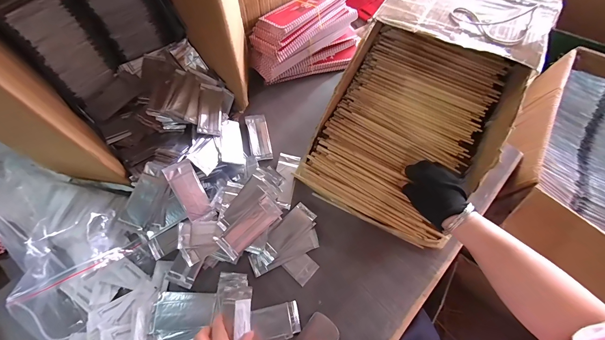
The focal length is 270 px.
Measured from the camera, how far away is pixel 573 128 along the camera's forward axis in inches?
27.32

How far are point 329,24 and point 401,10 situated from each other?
223 millimetres

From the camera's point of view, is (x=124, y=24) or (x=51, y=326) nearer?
(x=51, y=326)

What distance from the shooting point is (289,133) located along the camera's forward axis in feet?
2.081

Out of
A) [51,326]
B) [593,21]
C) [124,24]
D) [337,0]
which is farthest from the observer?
[593,21]

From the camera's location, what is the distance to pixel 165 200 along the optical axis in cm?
48.2

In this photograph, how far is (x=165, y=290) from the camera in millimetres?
474

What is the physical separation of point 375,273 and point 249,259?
23.5 centimetres

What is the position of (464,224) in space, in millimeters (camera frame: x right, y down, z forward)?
(249, 84, 410)

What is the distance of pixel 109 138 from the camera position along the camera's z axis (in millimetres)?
548

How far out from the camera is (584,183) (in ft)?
2.029

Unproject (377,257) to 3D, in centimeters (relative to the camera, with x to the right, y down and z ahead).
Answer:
(14.1, 16.5, 50.2)

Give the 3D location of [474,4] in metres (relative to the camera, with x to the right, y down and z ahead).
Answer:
(0.326, -0.313, 0.502)

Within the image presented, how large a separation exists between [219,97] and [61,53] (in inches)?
11.94

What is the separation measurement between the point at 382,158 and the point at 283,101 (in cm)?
28.9

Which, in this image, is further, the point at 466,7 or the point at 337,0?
the point at 337,0

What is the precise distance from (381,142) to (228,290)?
1.307ft

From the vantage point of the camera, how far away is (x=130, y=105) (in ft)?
1.959

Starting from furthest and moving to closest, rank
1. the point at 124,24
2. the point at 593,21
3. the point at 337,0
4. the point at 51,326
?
the point at 593,21 > the point at 337,0 > the point at 124,24 > the point at 51,326

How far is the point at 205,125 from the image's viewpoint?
561 millimetres

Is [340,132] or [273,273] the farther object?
[340,132]

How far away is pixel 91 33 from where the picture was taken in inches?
21.34

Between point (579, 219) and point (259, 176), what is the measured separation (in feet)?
2.018
